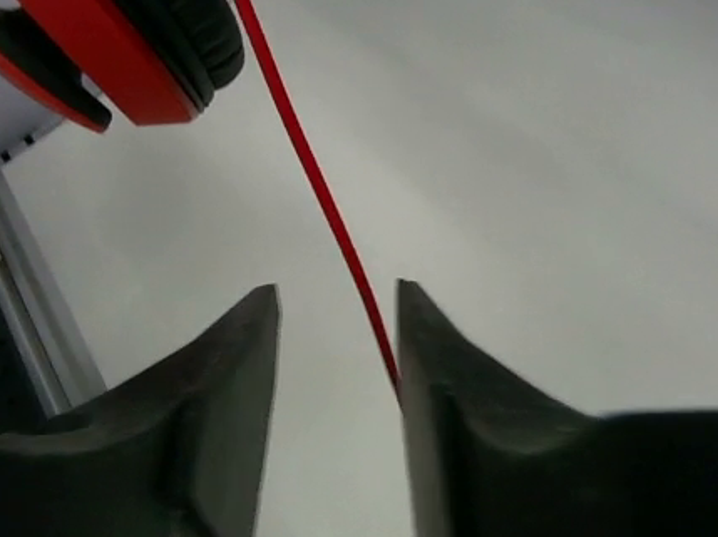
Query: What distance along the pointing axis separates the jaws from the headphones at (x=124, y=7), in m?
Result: 0.055
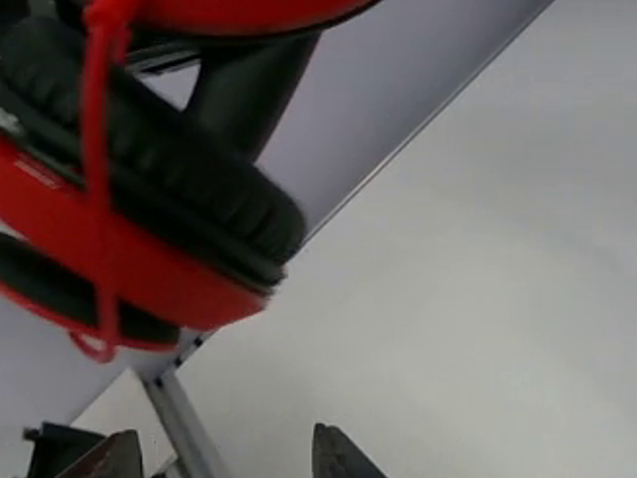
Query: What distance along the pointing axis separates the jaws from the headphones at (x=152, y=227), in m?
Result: 0.039
